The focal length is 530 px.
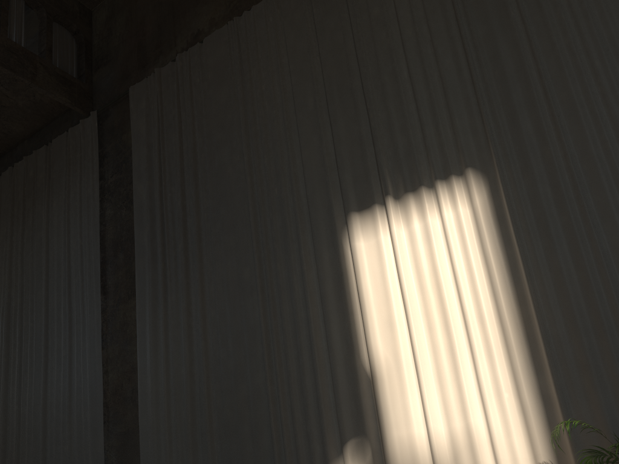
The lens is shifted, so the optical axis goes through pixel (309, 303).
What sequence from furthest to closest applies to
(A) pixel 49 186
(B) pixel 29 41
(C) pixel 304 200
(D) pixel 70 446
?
1. (B) pixel 29 41
2. (A) pixel 49 186
3. (D) pixel 70 446
4. (C) pixel 304 200

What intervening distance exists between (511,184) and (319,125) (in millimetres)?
2901

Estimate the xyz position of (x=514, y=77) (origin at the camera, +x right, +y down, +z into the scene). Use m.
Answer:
(2.40, -2.64, 6.20)

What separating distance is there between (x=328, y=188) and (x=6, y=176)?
29.1ft

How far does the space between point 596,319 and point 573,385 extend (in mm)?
699

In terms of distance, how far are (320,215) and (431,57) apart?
2.47 meters

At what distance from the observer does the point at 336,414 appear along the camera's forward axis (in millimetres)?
6725

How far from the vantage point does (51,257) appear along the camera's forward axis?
34.9 ft

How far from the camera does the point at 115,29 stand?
11.2m

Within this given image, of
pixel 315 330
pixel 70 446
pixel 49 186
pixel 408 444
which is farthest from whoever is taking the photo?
pixel 49 186

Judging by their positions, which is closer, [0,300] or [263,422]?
[263,422]

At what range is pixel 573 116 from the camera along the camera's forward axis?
5772mm

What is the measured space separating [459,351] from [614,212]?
2.10 metres

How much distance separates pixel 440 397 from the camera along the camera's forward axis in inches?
237

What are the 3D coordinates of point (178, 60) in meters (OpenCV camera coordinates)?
(-2.36, -4.37, 9.55)

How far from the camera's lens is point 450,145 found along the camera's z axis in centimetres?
651

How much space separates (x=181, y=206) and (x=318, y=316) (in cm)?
333

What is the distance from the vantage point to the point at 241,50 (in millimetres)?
8741

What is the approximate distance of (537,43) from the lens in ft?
20.2

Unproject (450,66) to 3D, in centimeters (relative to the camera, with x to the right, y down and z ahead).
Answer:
(177, -298, 667)

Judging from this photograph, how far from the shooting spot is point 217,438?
25.0ft

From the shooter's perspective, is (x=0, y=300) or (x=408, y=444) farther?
(x=0, y=300)

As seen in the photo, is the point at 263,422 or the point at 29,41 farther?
the point at 29,41
